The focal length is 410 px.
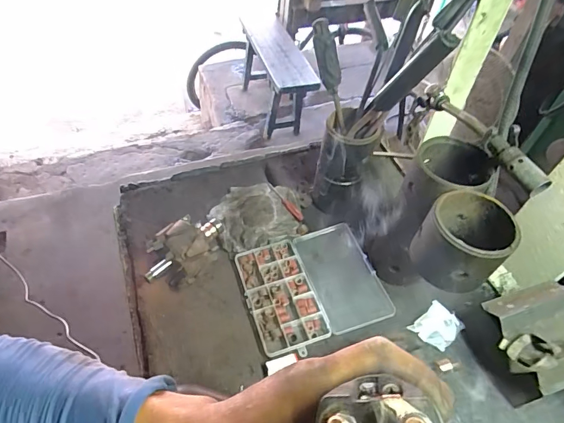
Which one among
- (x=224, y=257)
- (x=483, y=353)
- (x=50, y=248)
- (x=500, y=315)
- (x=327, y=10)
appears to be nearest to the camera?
(x=500, y=315)

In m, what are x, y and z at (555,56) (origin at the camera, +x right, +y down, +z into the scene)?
(1.042, -0.593, 1.629)

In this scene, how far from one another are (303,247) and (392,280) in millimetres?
153

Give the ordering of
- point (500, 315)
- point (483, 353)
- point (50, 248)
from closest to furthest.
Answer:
point (500, 315) < point (483, 353) < point (50, 248)

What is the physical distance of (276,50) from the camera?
222.7cm

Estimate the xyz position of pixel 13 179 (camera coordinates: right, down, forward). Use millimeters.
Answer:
(-1493, -177, 2180)

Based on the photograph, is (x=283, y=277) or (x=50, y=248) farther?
(x=50, y=248)

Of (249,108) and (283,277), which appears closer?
(283,277)

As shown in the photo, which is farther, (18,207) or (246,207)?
(18,207)

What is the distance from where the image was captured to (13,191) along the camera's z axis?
2.18 metres

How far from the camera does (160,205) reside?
2.360 feet

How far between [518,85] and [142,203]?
1.971 ft

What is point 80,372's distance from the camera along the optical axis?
11.49 inches

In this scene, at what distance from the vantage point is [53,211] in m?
1.72

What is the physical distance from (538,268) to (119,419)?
0.76 metres

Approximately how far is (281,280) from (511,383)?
33.7 cm

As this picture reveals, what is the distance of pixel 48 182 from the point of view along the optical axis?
2218 mm

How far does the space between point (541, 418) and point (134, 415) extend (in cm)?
52.6

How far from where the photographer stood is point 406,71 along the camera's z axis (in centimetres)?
51.6

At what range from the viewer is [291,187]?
2.509 ft

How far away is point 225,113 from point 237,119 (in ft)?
0.32

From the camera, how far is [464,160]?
0.53 m

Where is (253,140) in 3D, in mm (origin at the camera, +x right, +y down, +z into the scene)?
(-179, -443, 2521)
